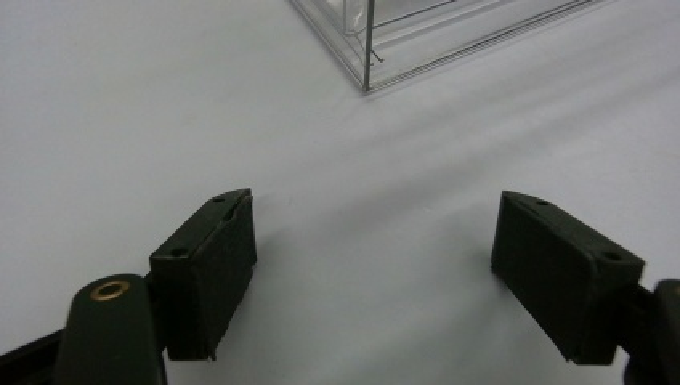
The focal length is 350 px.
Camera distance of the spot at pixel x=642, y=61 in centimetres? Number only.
14.8
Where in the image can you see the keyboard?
not visible
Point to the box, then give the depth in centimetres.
x=369, y=48, 13.7 cm
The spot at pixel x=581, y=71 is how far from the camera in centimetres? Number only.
14.5
